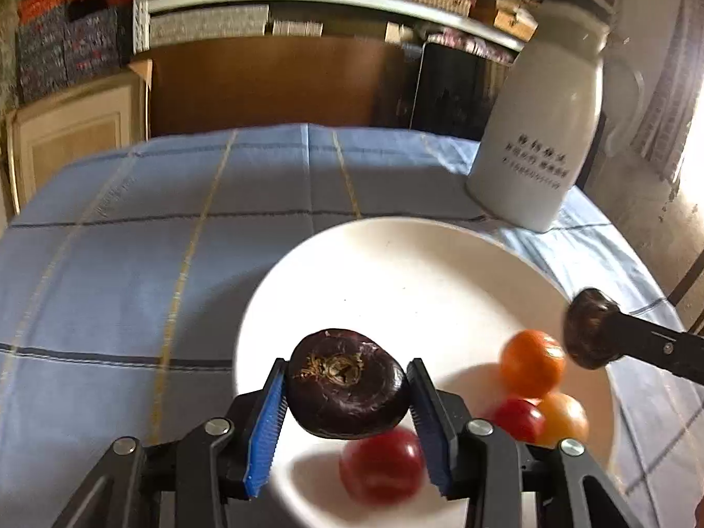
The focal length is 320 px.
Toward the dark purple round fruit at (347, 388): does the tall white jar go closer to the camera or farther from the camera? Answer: closer
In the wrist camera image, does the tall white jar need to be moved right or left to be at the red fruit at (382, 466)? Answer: left
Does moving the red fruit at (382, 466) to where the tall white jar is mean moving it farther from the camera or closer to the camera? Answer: farther
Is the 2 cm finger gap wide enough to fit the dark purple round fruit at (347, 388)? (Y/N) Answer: N
